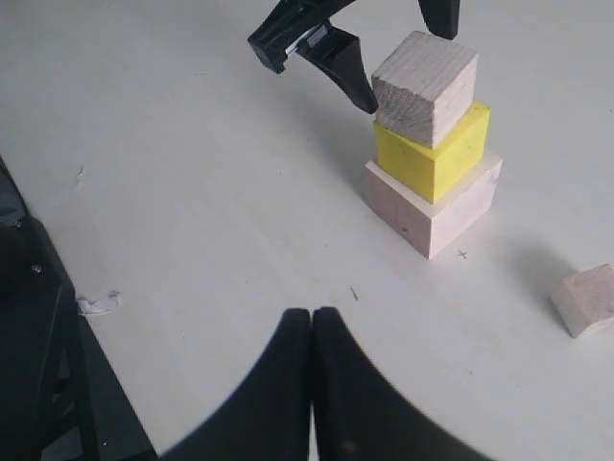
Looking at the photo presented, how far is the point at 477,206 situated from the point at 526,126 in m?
0.136

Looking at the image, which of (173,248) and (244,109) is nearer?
(173,248)

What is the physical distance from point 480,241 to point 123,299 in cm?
36.5

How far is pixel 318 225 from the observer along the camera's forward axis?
0.495 meters

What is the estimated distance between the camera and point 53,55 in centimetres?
74.5

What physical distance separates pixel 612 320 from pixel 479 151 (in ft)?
0.528

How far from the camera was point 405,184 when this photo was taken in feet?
1.319

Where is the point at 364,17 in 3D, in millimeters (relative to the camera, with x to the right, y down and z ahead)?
(79, -262, 642)

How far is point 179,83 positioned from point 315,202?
28.5cm

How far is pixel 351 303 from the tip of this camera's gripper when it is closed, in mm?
331

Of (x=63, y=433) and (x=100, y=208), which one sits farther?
(x=100, y=208)

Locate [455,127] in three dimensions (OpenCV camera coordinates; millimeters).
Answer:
(109, -62, 345)

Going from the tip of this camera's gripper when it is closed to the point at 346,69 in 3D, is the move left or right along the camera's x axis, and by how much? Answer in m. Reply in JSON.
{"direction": "right", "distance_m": 0.027}

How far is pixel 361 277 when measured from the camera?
1.497 feet

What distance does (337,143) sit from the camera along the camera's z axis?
0.545 m

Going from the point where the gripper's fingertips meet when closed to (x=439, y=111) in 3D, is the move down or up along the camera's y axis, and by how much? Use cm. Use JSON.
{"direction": "up", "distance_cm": 10.1}

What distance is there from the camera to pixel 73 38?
75.7cm

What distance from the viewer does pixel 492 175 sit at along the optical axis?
0.407m

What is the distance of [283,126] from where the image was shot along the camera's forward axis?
575 millimetres

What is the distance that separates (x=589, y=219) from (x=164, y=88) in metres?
0.532

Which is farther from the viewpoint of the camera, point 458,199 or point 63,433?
point 63,433

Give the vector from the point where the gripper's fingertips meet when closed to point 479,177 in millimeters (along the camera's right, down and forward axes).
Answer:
(142, -62, 271)

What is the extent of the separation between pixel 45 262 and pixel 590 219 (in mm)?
553

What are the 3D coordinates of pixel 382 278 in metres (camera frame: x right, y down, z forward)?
(0.073, 0.063, 0.451)

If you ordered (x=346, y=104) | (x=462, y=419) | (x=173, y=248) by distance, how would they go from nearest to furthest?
(x=462, y=419) → (x=173, y=248) → (x=346, y=104)

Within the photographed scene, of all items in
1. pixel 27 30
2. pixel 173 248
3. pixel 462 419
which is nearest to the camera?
pixel 462 419

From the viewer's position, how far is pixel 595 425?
35.7 cm
